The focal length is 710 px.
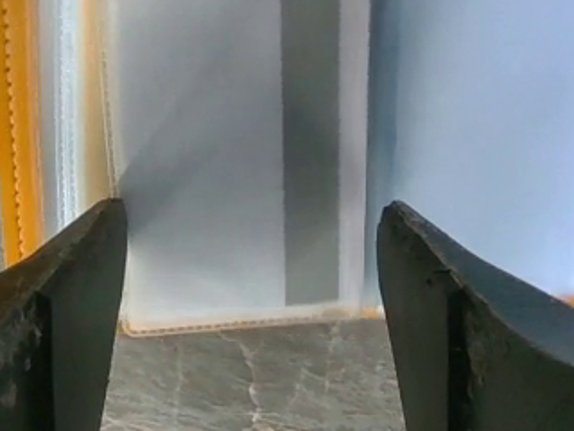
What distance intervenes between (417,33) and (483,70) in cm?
1.9

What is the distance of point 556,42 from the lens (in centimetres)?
16.7

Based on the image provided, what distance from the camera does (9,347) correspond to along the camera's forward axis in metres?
0.081

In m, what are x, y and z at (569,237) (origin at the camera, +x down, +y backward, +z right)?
(0.005, -0.186, 0.073)

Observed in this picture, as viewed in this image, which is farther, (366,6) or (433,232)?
(366,6)

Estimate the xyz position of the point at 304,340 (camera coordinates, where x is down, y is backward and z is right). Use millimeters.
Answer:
(31, -184, 4)

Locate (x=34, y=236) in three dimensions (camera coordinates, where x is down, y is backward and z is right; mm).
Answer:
(4, -157, -57)

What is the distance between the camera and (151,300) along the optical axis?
0.166 meters

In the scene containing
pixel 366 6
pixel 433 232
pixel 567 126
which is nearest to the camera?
pixel 433 232

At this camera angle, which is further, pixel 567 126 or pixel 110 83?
pixel 567 126

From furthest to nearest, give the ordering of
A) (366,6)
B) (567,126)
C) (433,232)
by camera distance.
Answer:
(567,126) → (366,6) → (433,232)

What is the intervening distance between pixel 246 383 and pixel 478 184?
77 mm

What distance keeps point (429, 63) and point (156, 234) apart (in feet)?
0.240

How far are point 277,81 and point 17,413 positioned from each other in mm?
89

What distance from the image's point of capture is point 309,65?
0.151 m

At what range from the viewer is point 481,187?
0.572 feet

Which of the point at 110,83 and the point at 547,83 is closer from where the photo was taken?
the point at 110,83

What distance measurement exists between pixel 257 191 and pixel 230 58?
3.1 centimetres

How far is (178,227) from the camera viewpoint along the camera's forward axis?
159 mm

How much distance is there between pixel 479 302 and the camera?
93 mm

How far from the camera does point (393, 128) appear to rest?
163 mm

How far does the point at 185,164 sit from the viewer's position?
0.153 meters
